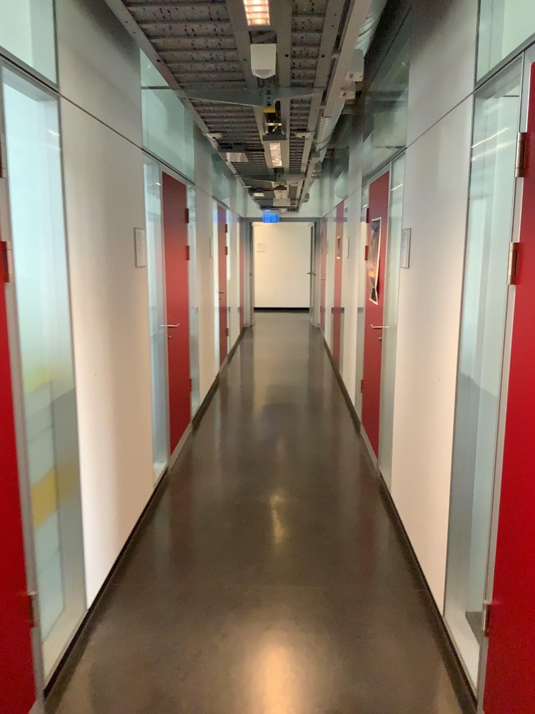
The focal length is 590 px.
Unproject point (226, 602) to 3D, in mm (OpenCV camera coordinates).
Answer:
(-186, 1159, 2719)

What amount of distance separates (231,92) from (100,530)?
2.06 m

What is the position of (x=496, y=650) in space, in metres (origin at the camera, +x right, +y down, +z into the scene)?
(0.68, 0.89, 1.76)

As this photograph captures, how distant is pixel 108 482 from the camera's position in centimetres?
278

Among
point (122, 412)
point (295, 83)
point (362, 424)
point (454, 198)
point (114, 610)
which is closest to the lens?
point (454, 198)

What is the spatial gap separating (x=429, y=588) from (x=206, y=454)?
237 centimetres

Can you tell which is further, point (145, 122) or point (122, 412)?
point (145, 122)

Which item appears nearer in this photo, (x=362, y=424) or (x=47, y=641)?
(x=47, y=641)

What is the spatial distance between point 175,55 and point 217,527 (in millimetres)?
2449

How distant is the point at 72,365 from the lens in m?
2.40

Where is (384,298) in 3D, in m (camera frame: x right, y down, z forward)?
(0.77, -0.33, 3.85)

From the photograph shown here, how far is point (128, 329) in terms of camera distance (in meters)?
3.21

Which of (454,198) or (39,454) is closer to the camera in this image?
(39,454)

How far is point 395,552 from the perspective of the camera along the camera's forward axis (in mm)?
3154

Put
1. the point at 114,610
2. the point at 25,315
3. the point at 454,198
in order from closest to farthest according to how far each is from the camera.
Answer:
1. the point at 25,315
2. the point at 454,198
3. the point at 114,610

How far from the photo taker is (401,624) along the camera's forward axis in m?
2.55

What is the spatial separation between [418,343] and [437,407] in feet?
1.65

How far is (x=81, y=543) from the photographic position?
253 centimetres

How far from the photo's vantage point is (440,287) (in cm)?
248

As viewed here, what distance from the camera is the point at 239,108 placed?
301 cm

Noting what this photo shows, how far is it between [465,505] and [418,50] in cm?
225

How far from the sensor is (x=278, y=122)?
3170mm

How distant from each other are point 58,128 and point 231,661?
213 cm
